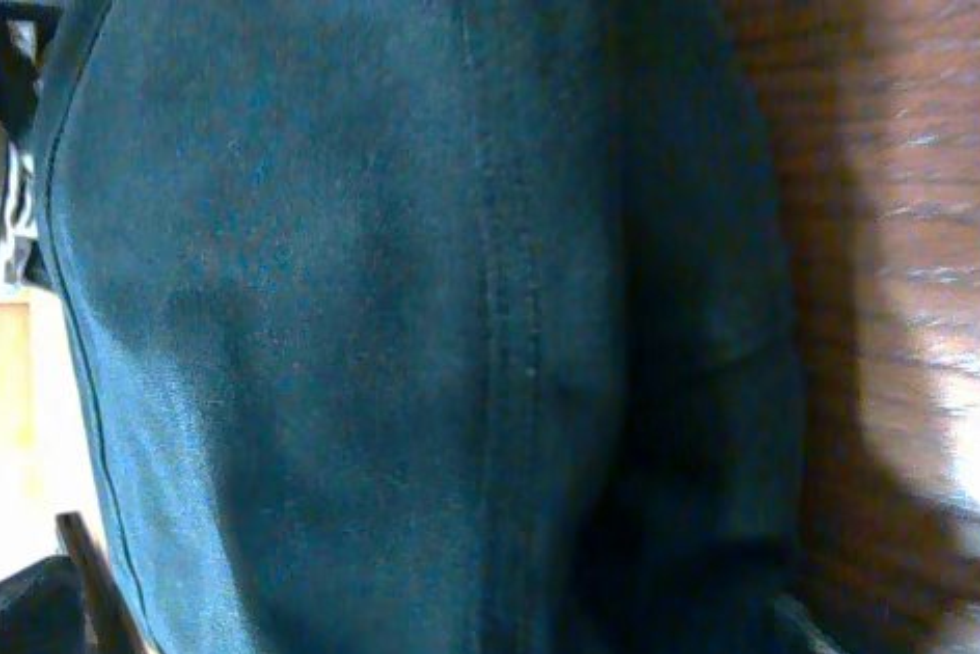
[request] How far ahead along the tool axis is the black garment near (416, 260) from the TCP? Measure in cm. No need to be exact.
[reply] Roughly 1 cm.
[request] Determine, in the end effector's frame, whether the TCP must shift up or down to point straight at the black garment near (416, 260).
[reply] Up.
